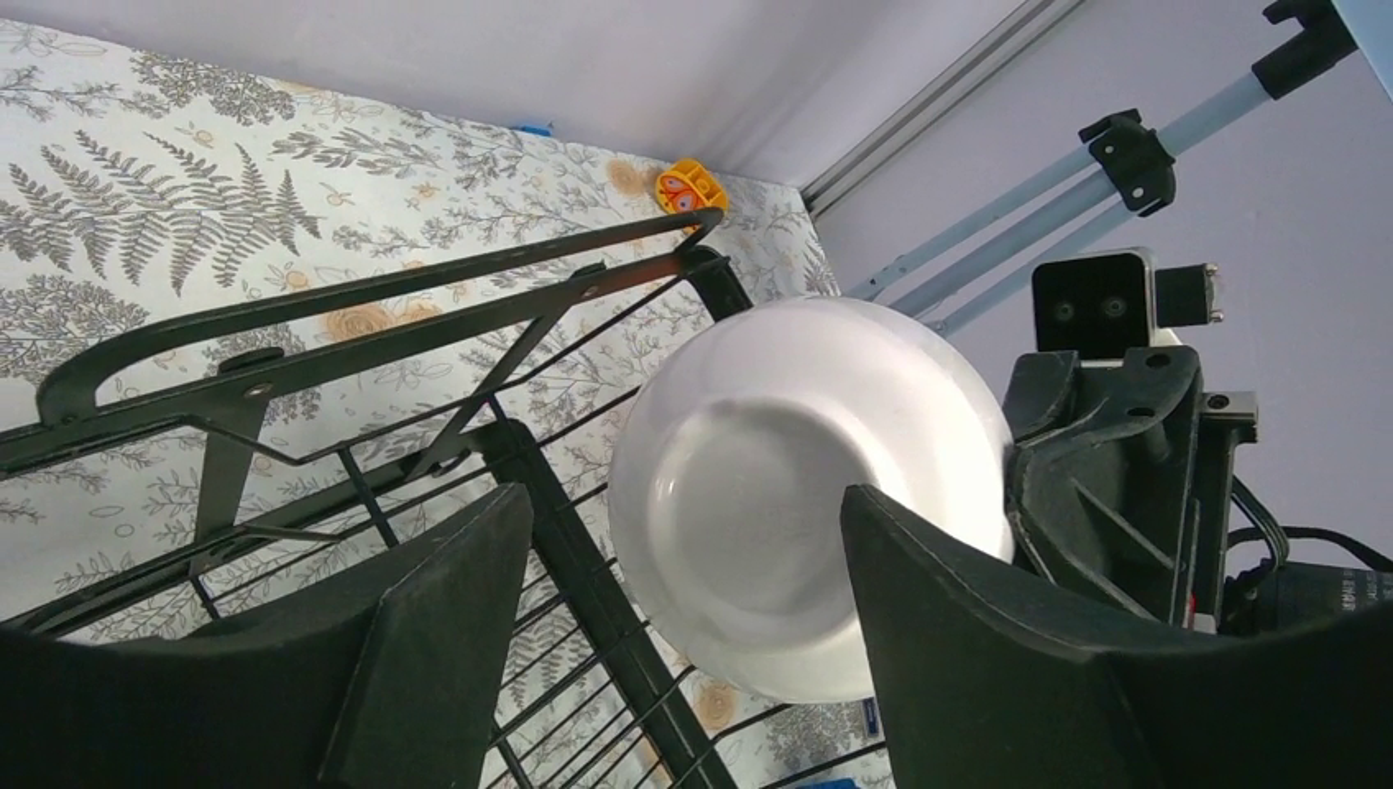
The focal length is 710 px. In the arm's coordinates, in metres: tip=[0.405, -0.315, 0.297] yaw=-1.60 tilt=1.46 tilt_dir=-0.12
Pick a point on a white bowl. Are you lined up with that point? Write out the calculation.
White bowl: at (815, 398)
Going straight down, the gripper lands at: (339, 683)
Gap right in the picture: about 0.023 m
Gap up in the picture: about 0.024 m
Picture right, in the arm's axes = (cos(yaw), sin(yaw)) = (cos(-1.60), sin(-1.60)) = (-0.029, -1.000)
Picture up, in the arm's axes = (-sin(yaw), cos(yaw)) = (1.000, -0.029)
Move = gap right * picture right + gap up * picture up = 0.023 * (-0.029, -1.000) + 0.024 * (1.000, -0.029) = (0.023, -0.024) m
New position = tip + move = (0.405, -0.315) + (0.023, -0.024) = (0.428, -0.339) m
Distance to move = sqrt(0.023^2 + (-0.024)^2) = 0.033 m
Lined up (within 0.02 m)? 0.033 >= 0.02, so no
